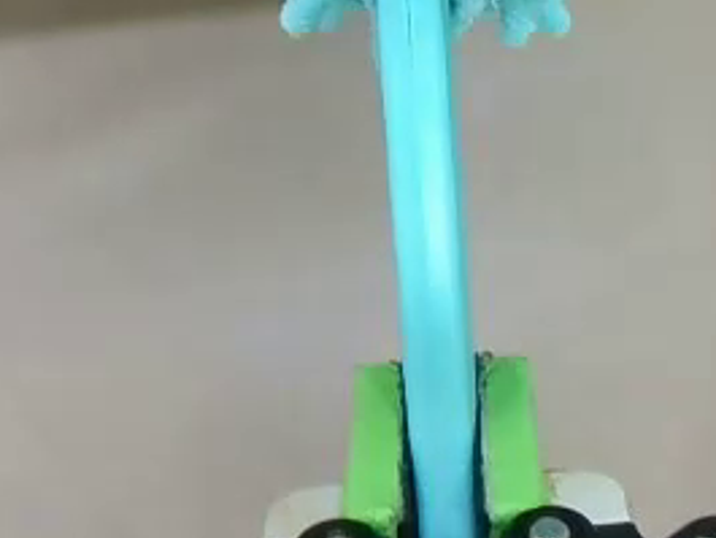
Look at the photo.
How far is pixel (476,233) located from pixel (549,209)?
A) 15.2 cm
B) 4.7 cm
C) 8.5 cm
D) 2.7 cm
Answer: B
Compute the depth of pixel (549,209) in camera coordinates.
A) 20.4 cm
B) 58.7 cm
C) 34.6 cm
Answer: B
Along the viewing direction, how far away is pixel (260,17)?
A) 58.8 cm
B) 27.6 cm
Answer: A
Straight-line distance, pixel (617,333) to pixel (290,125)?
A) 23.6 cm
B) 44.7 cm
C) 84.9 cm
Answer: A
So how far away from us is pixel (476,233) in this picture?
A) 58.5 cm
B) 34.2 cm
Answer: A
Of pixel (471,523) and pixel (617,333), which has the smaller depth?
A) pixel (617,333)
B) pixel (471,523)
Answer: B
